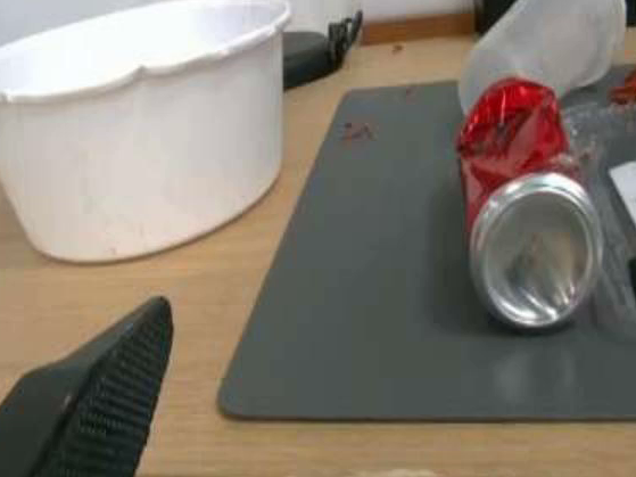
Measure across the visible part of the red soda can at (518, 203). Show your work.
Physical size ≈ 5.0 cm
Edges: (465, 209), (589, 196)
Size in the image = sqrt((589 - 465)^2 + (209 - 196)^2) = 125 px
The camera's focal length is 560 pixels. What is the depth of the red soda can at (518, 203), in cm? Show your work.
Distance = focal length * physical size / size in the image = 560 * 5.0 / 125 = 22.4 cm
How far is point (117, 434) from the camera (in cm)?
9.3
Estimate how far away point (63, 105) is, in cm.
29.9
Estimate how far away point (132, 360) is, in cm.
9.8
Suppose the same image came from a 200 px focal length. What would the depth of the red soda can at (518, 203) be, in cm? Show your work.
Distance = focal length * physical size / size in the image = 200 * 5.0 / 125 = 8.0 cm
